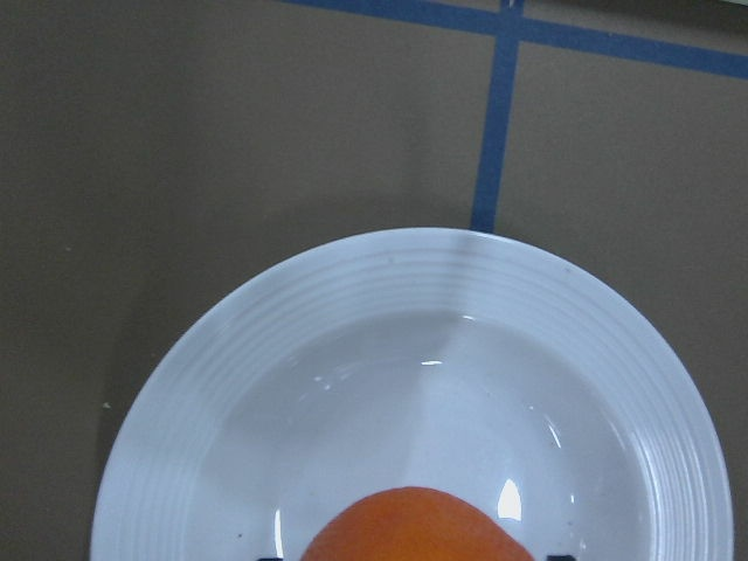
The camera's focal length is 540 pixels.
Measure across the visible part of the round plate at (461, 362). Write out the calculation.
True span ≈ 18.7 cm
Opposite edges: (140, 394), (698, 394)
Apparent span = 698 − 140 = 558 px
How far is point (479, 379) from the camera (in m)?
0.207
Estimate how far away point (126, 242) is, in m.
0.211
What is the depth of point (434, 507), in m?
0.167
